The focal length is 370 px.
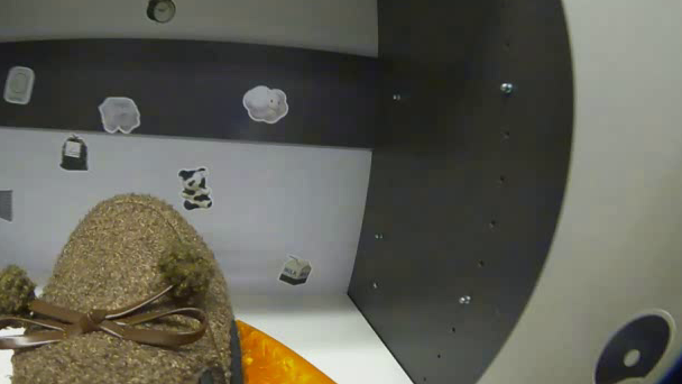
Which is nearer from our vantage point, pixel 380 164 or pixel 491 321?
pixel 491 321

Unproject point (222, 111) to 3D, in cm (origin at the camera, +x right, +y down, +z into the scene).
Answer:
(-13.0, -10.2, 37.3)

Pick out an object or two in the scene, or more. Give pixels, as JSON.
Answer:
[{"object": "brown fuzzy shoe", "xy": [118, 289]}]

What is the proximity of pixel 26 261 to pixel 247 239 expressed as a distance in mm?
306

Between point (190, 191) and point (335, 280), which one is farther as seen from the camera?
point (335, 280)

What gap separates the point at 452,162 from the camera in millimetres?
297

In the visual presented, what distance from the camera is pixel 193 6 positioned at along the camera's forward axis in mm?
326

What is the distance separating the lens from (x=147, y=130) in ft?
1.138

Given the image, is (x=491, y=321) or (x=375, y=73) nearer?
(x=491, y=321)

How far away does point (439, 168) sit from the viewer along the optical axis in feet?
1.038

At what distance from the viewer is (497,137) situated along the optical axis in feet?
0.794

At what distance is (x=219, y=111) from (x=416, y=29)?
0.241m

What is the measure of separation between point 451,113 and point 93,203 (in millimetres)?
399

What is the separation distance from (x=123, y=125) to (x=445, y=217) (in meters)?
0.350

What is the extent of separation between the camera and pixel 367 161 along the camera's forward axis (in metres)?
0.454

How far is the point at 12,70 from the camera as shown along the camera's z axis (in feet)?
0.847

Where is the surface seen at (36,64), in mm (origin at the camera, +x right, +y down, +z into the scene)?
(-337, -164, 270)

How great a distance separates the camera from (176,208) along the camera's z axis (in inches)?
15.15
